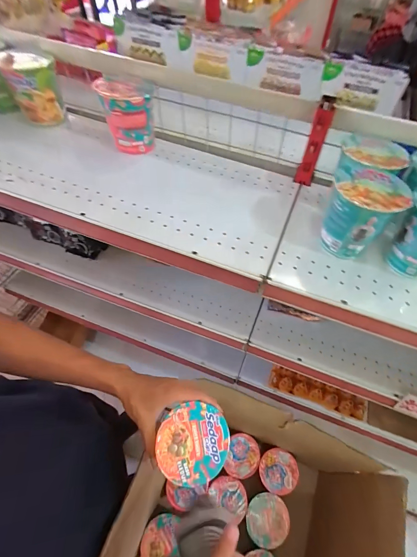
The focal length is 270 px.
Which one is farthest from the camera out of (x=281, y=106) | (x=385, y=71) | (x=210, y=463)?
(x=385, y=71)

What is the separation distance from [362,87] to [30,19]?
3.438 ft

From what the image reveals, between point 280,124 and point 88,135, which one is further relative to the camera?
point 88,135

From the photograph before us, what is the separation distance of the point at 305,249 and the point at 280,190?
0.17 metres

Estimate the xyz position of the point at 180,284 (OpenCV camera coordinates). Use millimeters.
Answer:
(-68, 20, 692)

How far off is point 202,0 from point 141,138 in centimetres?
179.3

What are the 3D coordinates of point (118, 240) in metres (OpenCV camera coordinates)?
(-0.148, -0.060, 0.472)

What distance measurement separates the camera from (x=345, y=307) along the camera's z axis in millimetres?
382

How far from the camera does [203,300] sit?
2.186ft

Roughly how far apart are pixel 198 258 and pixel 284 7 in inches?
80.27

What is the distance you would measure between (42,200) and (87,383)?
32.5cm

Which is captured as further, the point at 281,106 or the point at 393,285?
the point at 281,106

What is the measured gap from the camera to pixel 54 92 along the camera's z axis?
60.6cm

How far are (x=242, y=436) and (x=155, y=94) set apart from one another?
85.4 centimetres

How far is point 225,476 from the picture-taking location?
2.214 ft

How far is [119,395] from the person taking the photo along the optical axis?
0.41 metres

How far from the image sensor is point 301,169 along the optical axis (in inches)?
21.65

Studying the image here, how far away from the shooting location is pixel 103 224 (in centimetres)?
47.3

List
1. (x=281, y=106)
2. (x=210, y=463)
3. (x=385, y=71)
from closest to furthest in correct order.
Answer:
(x=210, y=463)
(x=281, y=106)
(x=385, y=71)

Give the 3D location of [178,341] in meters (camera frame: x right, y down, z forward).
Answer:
(-0.095, 0.214, 0.886)

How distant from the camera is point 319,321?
0.63 metres

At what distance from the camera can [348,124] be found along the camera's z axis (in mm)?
470

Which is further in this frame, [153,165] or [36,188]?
[153,165]
